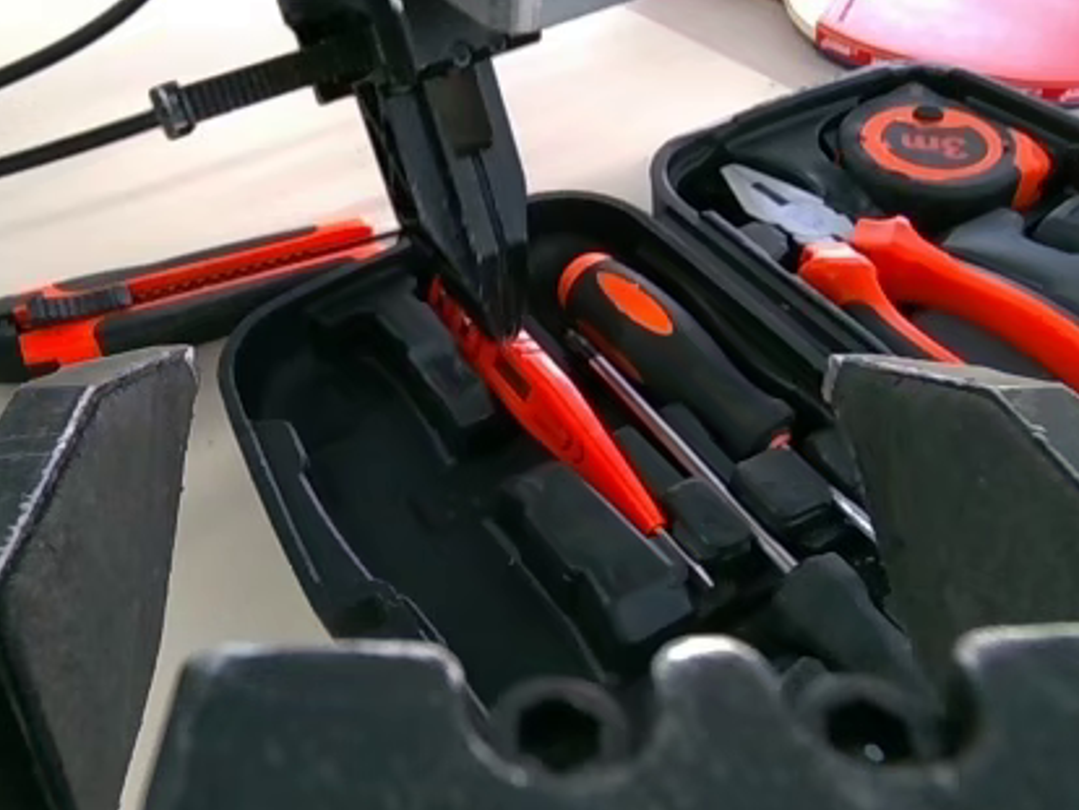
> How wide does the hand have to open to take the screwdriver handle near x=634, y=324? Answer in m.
~0.022 meters
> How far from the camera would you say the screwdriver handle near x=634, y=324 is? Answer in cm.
~27.2 centimeters
